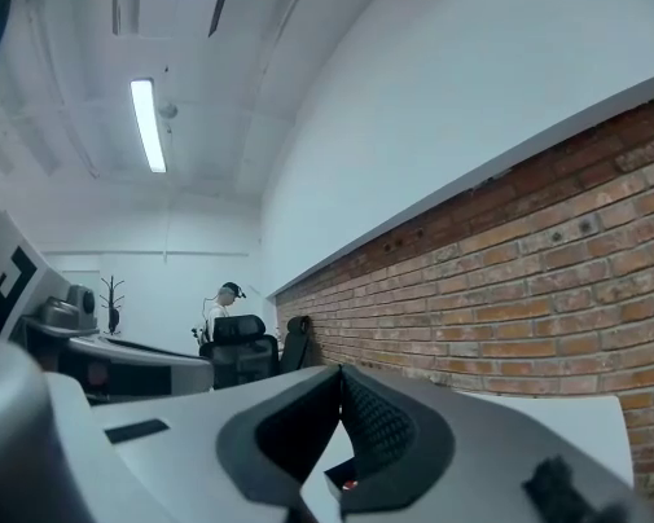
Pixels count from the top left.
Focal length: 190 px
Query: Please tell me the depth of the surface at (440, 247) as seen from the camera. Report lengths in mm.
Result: 656
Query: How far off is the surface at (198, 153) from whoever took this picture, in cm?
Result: 215.8
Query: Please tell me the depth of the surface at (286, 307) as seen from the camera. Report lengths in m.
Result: 2.377
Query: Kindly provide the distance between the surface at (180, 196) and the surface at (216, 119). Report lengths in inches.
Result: 62.3
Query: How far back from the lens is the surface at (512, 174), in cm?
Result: 42.2
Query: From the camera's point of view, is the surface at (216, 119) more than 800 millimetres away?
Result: Yes
